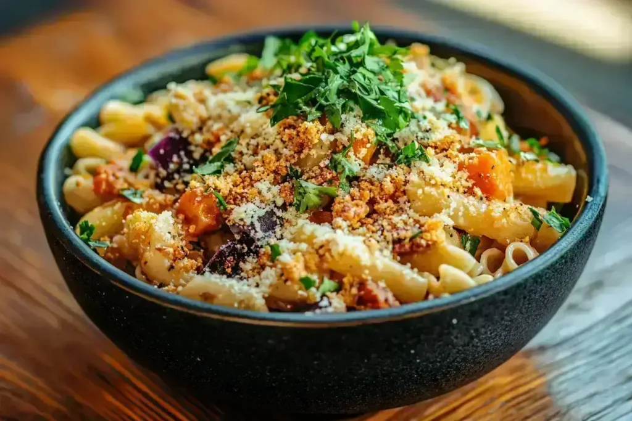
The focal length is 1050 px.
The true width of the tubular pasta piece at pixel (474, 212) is 0.4 in.
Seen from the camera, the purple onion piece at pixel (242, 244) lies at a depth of 11.8 in.
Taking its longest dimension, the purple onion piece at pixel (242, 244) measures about 1.0 in.
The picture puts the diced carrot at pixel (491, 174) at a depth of 12.2 in.
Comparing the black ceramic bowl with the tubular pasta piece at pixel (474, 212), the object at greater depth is the tubular pasta piece.
